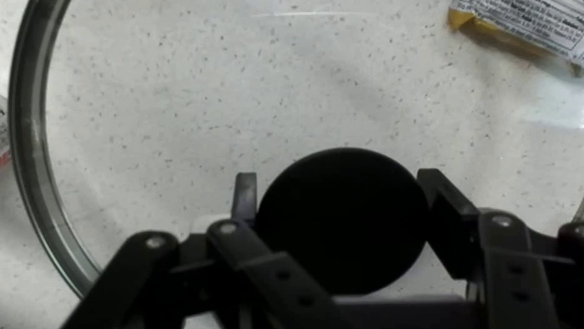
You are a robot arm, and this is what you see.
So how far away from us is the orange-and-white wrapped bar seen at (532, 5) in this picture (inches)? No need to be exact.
The camera sees the orange-and-white wrapped bar seen at (532, 5) at a depth of 10 inches.
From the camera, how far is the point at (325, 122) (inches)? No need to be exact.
From the lens, the point at (325, 122) is about 11 inches away.
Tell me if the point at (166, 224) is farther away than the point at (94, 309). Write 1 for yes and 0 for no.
1
